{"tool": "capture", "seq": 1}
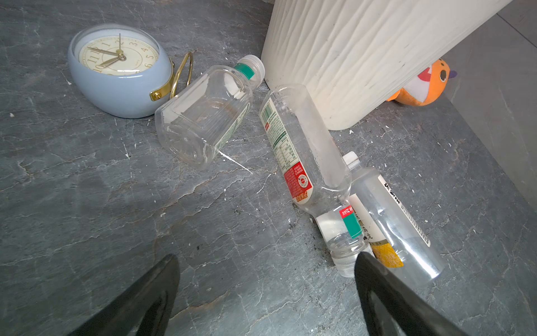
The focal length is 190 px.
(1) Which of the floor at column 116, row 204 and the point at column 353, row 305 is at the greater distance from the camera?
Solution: the point at column 353, row 305
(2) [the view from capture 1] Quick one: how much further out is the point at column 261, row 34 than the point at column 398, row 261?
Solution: 6.9 inches
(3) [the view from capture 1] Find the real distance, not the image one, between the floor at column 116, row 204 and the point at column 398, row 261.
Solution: 11.3 inches
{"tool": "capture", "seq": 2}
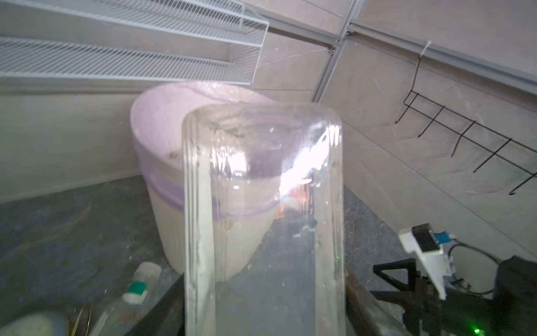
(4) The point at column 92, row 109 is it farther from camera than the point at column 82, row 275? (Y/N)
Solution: Y
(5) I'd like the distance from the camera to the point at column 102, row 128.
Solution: 17.1 inches
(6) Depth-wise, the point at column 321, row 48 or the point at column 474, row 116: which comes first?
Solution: the point at column 474, row 116
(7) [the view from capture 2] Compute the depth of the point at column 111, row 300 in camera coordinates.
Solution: 12.8 inches
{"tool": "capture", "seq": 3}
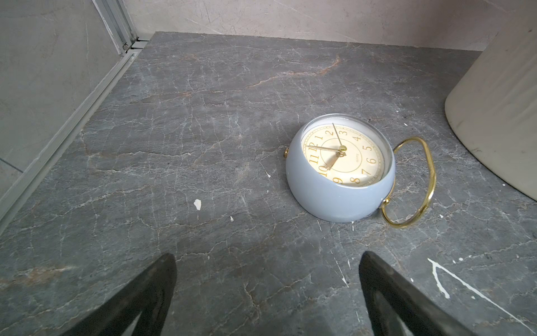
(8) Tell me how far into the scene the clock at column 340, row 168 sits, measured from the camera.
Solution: 5.8 inches
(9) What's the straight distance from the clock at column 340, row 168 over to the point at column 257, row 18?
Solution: 13.9 inches
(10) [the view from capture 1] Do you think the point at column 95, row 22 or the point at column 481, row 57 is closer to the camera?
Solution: the point at column 95, row 22
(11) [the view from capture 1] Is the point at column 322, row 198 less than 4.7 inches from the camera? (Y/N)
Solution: N
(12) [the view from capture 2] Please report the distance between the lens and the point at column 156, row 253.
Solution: 15.7 inches
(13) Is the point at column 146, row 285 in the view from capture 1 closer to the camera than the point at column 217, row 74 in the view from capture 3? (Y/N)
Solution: Y
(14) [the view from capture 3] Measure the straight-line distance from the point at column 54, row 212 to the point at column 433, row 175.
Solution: 11.8 inches
